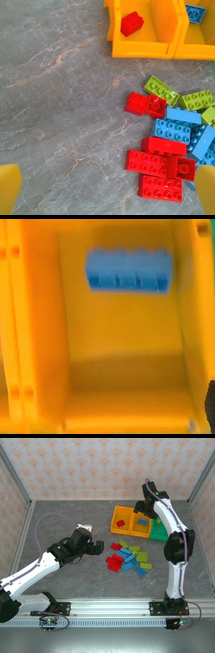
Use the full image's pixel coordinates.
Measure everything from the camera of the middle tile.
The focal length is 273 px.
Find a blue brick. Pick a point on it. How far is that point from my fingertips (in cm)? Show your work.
Where the fingertips would meet: at (95, 392), depth ≈ 9.3 cm
Blue brick: at (128, 270), depth ≈ 19.7 cm
Ahead = object depth - fingertip depth = 19.7 - 9.3 = 10.4 cm
Right of the fingertips ≈ 2.4 cm
Down from the fingertips ≈ -5.0 cm
Distance = √(ahead² + right² + down²) = √(10.4² + 2.4² + (-5.0)²) = 11.8 cm
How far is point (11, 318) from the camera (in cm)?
16.9
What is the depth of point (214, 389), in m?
0.088
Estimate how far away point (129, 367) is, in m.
0.235
